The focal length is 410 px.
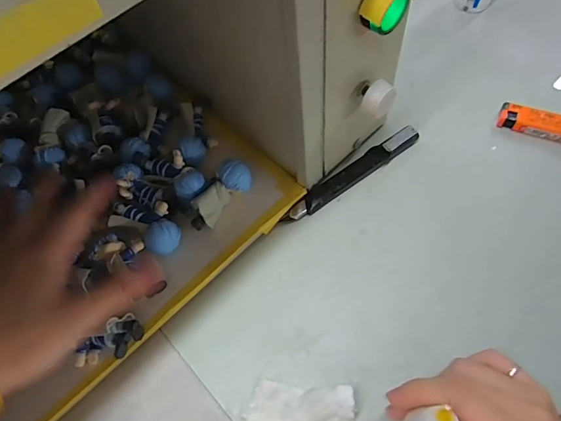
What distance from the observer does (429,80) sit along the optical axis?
39.7cm

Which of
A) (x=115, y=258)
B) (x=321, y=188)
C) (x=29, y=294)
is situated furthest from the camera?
(x=321, y=188)

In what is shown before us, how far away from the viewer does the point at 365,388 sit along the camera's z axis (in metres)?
0.277

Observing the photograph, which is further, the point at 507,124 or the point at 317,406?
the point at 507,124

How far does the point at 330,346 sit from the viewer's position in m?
0.291

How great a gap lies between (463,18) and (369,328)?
0.355 metres

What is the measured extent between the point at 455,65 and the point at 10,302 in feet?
1.358

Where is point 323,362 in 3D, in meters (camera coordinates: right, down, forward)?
(0.031, 0.108, 0.287)

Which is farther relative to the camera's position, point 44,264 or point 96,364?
point 96,364

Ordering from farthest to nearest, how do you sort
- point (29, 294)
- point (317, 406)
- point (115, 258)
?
point (115, 258)
point (317, 406)
point (29, 294)

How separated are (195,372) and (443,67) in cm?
35.7

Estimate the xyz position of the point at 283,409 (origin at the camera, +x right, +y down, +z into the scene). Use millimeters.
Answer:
(2, 133, 269)

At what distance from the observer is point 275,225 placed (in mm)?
333

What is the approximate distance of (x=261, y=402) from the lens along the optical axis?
0.893ft

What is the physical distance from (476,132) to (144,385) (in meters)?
0.345

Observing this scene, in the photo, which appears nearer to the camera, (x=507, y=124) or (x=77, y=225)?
(x=77, y=225)

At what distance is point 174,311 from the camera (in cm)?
30.2

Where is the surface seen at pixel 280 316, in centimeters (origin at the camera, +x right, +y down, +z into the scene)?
(0.0, 7.9, 30.2)

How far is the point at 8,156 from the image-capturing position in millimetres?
357

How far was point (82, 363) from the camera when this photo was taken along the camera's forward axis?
27.9 cm

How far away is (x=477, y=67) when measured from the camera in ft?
1.310

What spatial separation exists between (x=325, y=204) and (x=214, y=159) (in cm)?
10.4

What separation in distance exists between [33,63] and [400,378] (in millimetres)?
272
